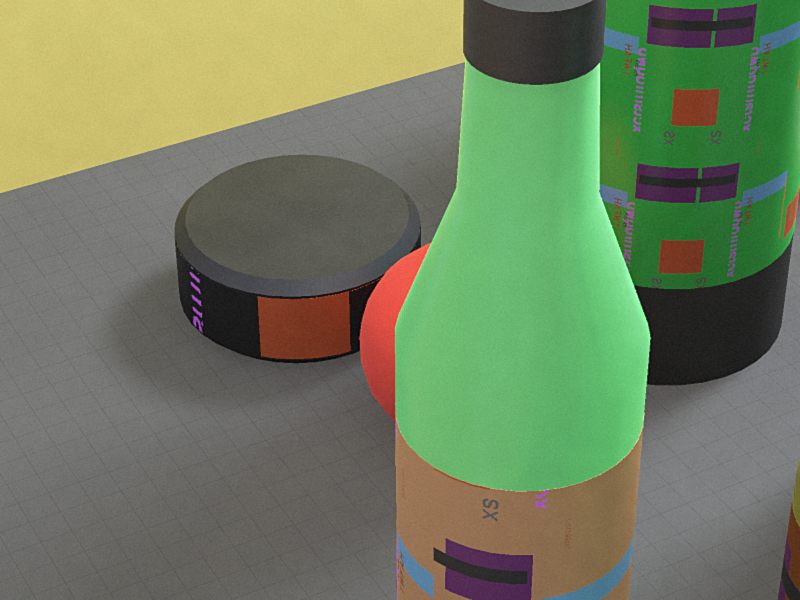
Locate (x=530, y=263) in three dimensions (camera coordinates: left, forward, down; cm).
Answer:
(-2.9, 45.0, -0.8)

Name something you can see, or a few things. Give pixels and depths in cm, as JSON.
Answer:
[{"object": "can", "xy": [290, 254], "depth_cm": 69.0}]

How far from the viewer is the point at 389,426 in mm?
672

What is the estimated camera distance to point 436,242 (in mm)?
468

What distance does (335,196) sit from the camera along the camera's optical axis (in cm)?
71.8

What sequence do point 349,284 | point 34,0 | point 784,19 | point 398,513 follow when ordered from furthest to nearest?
1. point 34,0
2. point 349,284
3. point 784,19
4. point 398,513

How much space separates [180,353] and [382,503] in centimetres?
10.4

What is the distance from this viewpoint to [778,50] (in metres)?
0.62

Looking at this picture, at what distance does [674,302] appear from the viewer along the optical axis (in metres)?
0.67

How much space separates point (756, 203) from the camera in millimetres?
653

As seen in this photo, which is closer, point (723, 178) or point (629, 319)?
point (629, 319)

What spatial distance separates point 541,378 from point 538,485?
0.096 feet

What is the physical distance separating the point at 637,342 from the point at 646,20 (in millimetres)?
167

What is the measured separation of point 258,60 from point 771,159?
502 millimetres

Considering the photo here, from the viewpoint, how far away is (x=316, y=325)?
0.69m

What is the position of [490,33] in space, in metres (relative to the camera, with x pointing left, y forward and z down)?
(-0.019, 0.424, -0.055)

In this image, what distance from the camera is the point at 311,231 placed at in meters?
0.70

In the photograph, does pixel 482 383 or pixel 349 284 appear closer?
pixel 482 383
